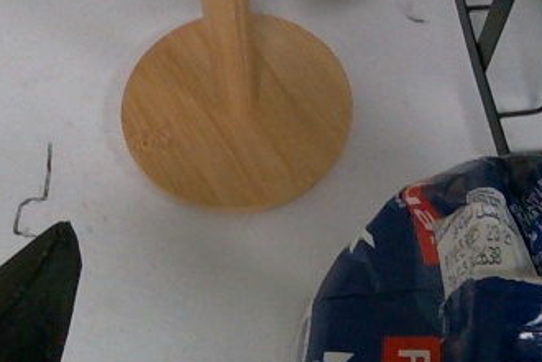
(1) need to line up on the milk seen at [472, 348], how much each way
In inches, please. Digits only. Positive means right and down.
Solution: [0.9, 0.8]
